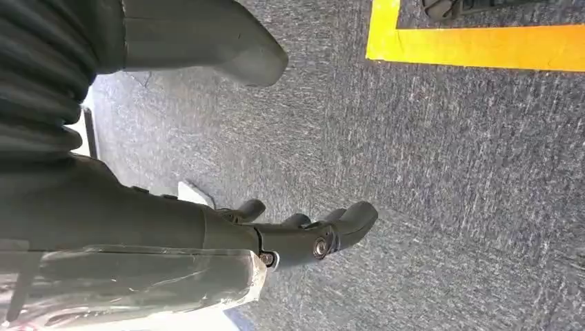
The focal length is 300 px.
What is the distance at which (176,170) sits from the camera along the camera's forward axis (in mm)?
1408

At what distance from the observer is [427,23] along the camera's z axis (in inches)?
20.95

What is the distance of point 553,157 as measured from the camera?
1.444 feet

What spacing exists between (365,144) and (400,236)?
215 millimetres

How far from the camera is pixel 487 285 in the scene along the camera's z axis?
0.537 metres

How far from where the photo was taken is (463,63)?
50.2 centimetres

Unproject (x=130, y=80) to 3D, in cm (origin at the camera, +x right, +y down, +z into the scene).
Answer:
(-90.0, -48.3, 163.6)

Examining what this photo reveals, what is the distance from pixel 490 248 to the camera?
522 mm

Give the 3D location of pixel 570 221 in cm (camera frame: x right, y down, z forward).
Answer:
(41.2, 8.1, 44.0)

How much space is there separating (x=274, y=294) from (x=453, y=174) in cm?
73.0

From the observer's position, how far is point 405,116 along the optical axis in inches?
23.19

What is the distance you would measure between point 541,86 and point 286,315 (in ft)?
3.013

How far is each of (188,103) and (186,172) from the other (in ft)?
1.022

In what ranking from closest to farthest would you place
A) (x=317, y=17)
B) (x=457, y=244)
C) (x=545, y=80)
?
1. (x=545, y=80)
2. (x=457, y=244)
3. (x=317, y=17)

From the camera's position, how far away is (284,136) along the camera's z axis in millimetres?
843

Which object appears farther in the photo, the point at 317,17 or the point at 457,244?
the point at 317,17

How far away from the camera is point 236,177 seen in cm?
105.5

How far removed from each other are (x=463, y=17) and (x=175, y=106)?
3.707ft

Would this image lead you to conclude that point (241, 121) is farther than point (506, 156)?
Yes

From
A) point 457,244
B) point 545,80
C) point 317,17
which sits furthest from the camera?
point 317,17

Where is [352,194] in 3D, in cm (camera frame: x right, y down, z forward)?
(14.2, 6.5, 71.6)

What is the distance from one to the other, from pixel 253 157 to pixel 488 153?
0.651 metres

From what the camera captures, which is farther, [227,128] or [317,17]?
[227,128]
